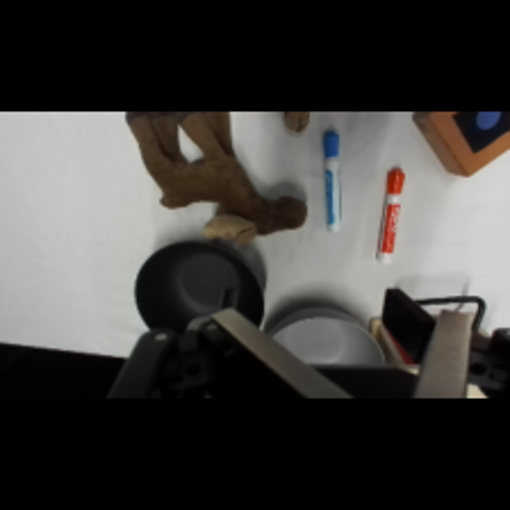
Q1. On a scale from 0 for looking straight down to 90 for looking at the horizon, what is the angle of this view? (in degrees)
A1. About 22°.

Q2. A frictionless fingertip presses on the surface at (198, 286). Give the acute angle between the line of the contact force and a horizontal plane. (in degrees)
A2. About 89°.

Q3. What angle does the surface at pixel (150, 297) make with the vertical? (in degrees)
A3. About 26°.

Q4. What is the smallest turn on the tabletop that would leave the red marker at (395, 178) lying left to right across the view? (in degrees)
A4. About 88°.

